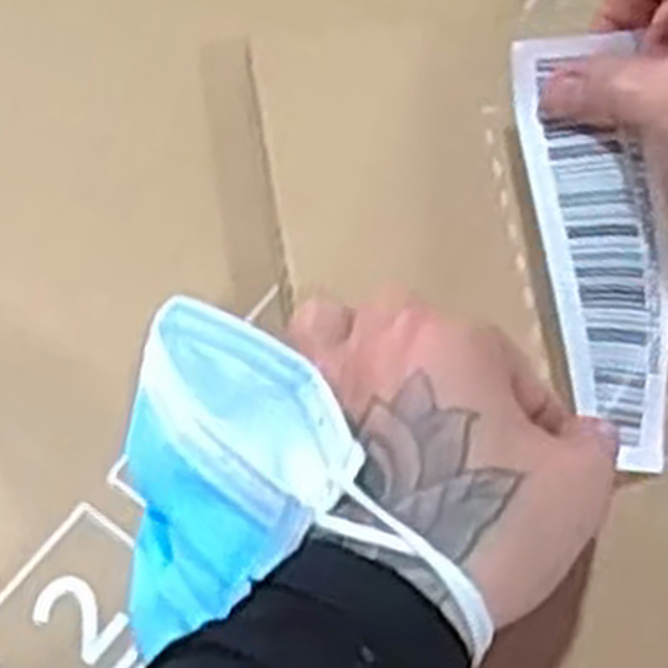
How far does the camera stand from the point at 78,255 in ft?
1.658

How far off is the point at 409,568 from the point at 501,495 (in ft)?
0.104

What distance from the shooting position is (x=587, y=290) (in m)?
0.469

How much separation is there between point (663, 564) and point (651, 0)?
18.3 centimetres

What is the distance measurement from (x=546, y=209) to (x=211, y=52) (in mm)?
154

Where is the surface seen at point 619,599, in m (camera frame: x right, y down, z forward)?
(0.088, 0.083, 0.443)

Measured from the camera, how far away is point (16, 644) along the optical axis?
0.443 metres

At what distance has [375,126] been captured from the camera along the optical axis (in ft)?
1.714

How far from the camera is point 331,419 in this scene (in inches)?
15.11

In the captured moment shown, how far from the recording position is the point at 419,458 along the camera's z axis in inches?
14.25

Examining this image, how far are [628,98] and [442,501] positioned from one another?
17.2 cm

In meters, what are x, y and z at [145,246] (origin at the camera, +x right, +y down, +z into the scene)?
(-0.068, -0.032, 0.509)

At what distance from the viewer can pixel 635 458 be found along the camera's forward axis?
0.465 meters

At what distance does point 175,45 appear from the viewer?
54.8 centimetres

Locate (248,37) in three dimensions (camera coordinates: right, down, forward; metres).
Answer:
(-0.033, -0.113, 0.548)

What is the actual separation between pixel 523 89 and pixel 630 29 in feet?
0.127

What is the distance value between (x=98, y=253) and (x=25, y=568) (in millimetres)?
119

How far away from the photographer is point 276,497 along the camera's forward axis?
1.206 feet
